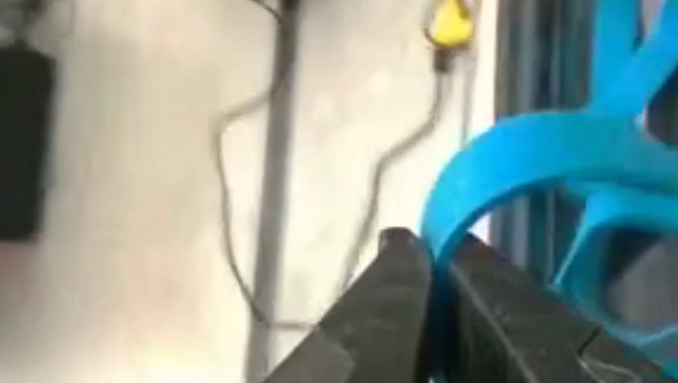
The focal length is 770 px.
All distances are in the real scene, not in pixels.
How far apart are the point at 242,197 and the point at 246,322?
285 millimetres

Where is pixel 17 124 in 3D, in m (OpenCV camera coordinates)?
(-1.008, -0.215, 2.428)

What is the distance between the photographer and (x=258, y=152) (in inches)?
69.85

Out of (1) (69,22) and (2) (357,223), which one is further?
(1) (69,22)

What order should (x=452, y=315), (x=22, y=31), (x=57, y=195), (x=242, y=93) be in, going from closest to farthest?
1. (x=452, y=315)
2. (x=242, y=93)
3. (x=57, y=195)
4. (x=22, y=31)

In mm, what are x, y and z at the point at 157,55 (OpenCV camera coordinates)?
(-499, -376, 2103)

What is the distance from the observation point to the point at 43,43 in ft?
8.51

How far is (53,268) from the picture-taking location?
2.42m

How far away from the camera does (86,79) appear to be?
2.37 m

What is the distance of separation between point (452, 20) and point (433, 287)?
1.36 m

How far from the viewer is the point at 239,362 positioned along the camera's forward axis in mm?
1769

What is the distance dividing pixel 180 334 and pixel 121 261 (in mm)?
337

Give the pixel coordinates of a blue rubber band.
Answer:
(551, 159)

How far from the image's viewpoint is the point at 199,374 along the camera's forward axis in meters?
1.87

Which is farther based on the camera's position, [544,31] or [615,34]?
[544,31]

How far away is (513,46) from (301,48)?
1406 mm

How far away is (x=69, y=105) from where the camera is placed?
2.43 metres

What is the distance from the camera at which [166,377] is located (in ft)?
6.44
